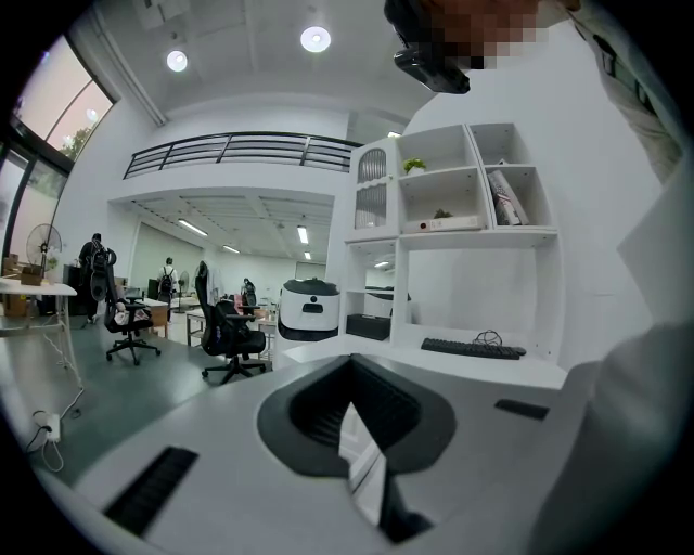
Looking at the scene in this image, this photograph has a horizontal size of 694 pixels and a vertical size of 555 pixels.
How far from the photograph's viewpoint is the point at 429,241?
698mm

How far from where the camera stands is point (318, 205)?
306.4 centimetres

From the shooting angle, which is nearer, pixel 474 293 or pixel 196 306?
pixel 474 293

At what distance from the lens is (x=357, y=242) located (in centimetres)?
83.2

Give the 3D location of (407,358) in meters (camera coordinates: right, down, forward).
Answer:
(0.223, 0.306, 0.574)

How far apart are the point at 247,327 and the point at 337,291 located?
0.980 metres

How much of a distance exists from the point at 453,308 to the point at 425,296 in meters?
0.370

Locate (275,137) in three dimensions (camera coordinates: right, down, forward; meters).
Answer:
(-1.356, -2.641, 2.328)

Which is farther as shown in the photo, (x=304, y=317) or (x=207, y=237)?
(x=207, y=237)

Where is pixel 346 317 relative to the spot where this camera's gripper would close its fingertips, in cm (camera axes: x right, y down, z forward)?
(-2.1, 15.1, 74.9)

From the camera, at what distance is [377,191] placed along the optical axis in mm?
795

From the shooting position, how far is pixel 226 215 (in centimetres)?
311.1

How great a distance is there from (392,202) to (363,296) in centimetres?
56.0

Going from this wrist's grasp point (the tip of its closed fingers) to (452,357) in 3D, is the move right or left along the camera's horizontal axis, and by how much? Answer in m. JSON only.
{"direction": "right", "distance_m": 0.413}

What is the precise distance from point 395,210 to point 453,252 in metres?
0.876

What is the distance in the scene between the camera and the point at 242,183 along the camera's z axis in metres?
1.999

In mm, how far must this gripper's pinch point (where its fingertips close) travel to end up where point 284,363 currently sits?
552

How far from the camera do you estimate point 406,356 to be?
59.6cm

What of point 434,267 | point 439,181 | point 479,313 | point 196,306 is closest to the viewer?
point 439,181

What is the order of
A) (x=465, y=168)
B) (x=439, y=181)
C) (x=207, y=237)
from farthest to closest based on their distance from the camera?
(x=207, y=237) > (x=439, y=181) > (x=465, y=168)

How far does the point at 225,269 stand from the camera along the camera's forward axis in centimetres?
440.0

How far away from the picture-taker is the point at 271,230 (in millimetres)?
3908

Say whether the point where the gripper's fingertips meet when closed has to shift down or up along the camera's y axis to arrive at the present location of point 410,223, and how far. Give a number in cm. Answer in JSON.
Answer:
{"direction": "up", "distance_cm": 30.5}

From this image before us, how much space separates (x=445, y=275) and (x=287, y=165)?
2.658 m

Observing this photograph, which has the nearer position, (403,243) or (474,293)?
(403,243)

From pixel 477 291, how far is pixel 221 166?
3595mm

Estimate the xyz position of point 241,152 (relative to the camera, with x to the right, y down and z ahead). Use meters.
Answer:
(-1.911, -2.252, 2.161)
